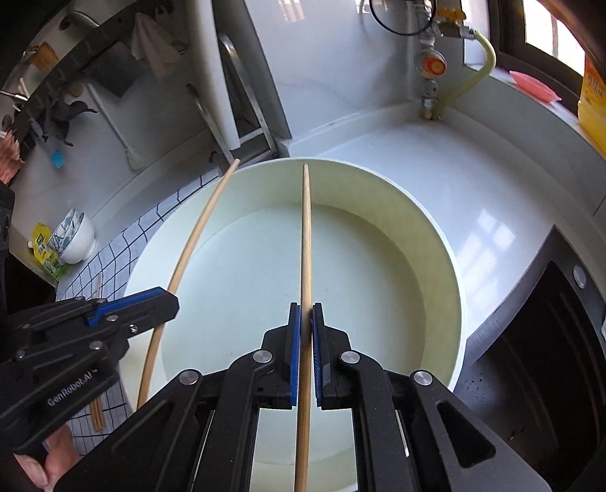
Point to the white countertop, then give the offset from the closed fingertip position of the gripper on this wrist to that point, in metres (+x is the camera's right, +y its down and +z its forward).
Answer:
[473, 181], offset (0.242, -0.146, 0.127)

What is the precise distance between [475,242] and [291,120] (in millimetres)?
292

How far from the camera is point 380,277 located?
0.196 meters

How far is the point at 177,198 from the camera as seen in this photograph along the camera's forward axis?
335mm

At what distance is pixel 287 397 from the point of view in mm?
66

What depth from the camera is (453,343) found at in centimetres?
11.0

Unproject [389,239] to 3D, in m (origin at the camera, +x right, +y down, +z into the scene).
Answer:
(0.082, -0.018, 0.211)

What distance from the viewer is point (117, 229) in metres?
0.413

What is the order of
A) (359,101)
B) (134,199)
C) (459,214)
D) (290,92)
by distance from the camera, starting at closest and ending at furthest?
1. (459,214)
2. (290,92)
3. (359,101)
4. (134,199)

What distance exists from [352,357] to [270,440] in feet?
0.431

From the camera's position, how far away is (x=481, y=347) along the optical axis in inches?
6.30

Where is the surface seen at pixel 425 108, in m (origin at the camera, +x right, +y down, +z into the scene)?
(0.226, -0.279, 0.324)

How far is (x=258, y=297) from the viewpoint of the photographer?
0.693 ft

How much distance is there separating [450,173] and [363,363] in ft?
1.041

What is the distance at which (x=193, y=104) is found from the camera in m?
0.394

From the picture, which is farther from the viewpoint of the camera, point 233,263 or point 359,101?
point 359,101

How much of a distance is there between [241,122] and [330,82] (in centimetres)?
25.5

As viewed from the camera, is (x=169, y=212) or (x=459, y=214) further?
(x=169, y=212)
